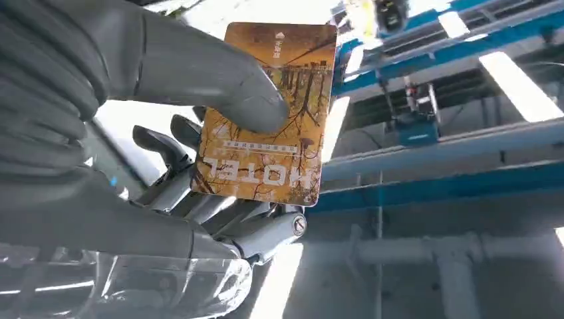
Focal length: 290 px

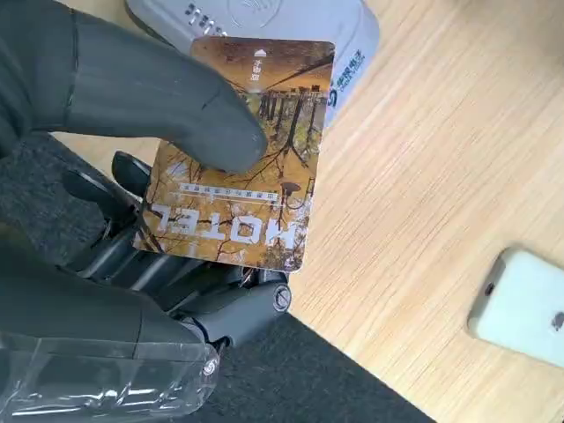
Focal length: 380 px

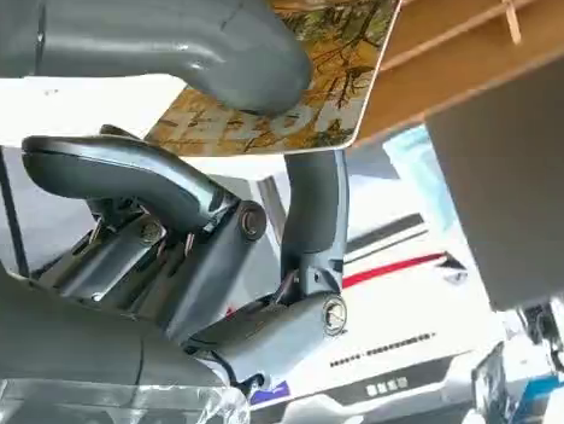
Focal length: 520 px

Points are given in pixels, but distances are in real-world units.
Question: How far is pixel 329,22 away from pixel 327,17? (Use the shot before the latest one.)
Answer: Roughly 0.003 metres in a straight line.

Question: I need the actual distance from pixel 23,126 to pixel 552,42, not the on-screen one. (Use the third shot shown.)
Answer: 0.370 metres or so.

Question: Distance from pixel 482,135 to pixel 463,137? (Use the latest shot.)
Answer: Roughly 0.011 metres in a straight line.

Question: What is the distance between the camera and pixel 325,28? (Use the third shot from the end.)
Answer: Depth: 0.134 metres.

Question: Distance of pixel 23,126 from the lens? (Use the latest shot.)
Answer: Estimated at 0.411 metres.

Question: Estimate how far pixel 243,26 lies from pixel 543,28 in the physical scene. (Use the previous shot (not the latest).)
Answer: 0.232 metres

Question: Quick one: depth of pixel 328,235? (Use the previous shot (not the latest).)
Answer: Looks like 0.264 metres.

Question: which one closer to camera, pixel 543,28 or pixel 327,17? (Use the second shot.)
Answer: It looks like pixel 327,17 is nearer.

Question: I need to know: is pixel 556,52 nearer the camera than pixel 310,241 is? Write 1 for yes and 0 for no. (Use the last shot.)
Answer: 0

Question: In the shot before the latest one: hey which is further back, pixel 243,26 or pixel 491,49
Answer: My answer is pixel 491,49.

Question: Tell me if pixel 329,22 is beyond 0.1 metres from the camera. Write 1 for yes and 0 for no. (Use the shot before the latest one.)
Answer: 1

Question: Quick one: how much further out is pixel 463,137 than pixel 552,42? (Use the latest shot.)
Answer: Looks like 0.074 metres.

